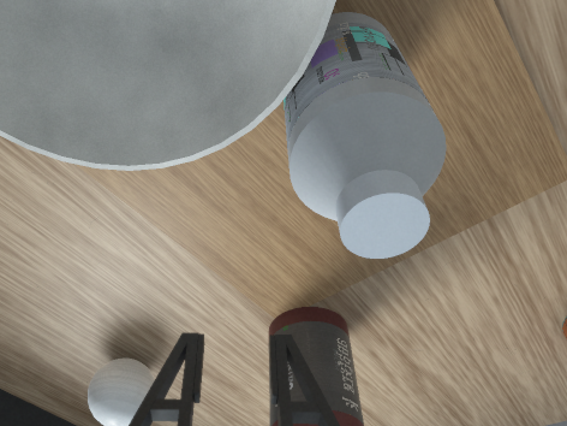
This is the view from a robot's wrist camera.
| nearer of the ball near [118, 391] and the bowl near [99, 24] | The bowl. |
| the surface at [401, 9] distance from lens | 24 cm. |
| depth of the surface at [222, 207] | 32 cm. |
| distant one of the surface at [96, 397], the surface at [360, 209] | The surface at [96, 397]. |
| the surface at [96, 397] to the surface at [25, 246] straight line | 15 cm. |
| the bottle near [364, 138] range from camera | 17 cm. |
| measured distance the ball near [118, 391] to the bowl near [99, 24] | 30 cm. |
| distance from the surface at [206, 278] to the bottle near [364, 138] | 23 cm. |
